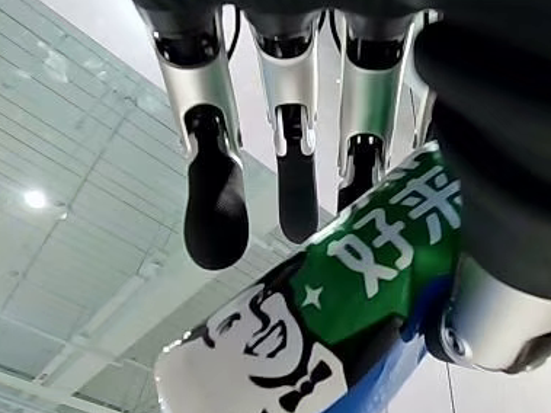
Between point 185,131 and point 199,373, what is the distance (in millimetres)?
85

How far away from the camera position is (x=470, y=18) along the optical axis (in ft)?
0.165

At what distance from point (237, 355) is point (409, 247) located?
0.118 ft

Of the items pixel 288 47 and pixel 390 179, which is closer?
pixel 390 179

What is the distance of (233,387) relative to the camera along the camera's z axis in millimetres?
71

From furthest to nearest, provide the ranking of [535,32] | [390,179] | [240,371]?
[390,179]
[240,371]
[535,32]

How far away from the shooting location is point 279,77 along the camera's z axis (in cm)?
15.3

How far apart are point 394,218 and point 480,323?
26 millimetres

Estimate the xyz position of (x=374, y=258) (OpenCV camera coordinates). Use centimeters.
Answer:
(1.8, 1.0, 8.1)

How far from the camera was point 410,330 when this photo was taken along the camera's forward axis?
79mm

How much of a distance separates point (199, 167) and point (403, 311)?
0.278 ft

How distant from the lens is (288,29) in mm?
132

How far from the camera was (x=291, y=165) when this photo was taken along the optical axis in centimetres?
17.3

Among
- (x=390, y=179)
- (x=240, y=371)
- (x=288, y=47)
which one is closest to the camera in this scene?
(x=240, y=371)

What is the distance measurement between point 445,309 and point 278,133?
10.3cm

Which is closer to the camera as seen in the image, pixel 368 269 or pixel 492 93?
pixel 492 93

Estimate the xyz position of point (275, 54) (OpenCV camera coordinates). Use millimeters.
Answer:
(1, -46, 146)

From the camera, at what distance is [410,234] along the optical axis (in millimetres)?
83

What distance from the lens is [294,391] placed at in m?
0.070

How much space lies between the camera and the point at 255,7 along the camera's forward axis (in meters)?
0.074

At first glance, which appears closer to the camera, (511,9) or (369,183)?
(511,9)

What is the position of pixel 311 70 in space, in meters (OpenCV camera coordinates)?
(0.013, -0.045, 0.155)
